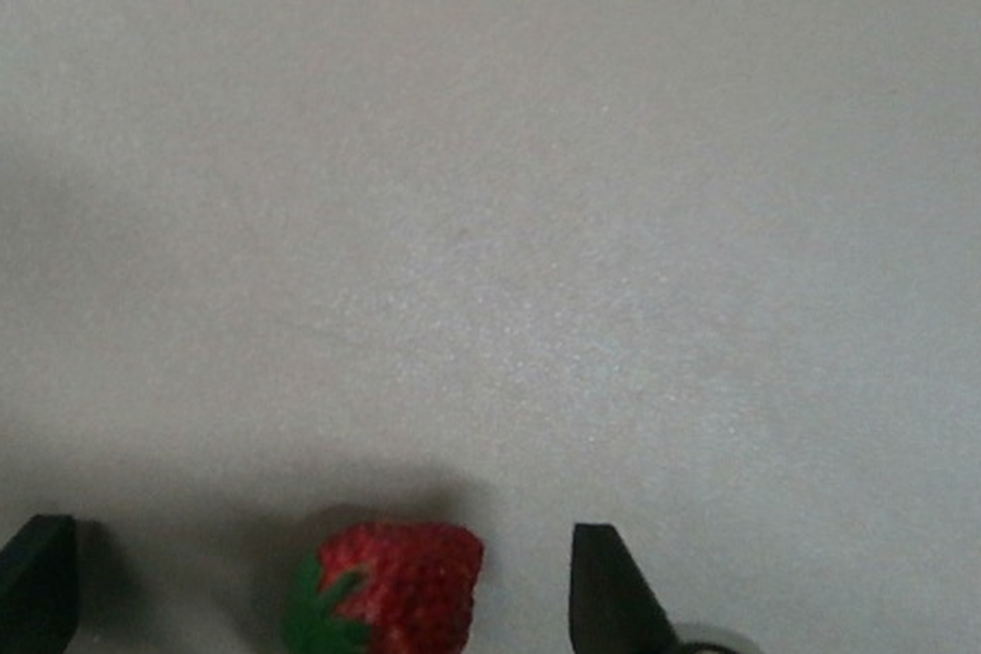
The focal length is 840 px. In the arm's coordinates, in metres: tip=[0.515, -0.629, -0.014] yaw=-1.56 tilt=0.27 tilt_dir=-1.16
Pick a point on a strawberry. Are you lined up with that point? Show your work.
Strawberry: at (378, 618)
Where the gripper would land: (325, 570)
Error right in the picture ≈ 0.003 m
Error up in the picture ≈ 0.002 m
Picture right, in the arm's axes = (cos(yaw), sin(yaw)) = (cos(-1.56), sin(-1.56)) = (0.011, -1.000)
Picture up, in the arm's axes = (-sin(yaw), cos(yaw)) = (1.000, 0.011)
Move = error right × picture right + error up × picture up = 0.003 × (0.011, -1.000) + 0.002 × (1.000, 0.011) = (0.002, -0.003) m
Goal = tip + move = (0.515, -0.629) + (0.002, -0.003) = (0.517, -0.632) m
Length of the move = √(0.002² + (-0.003)²) = 0.004 m
Lined up (within 0.02 m)? 0.004 < 0.02, so yes
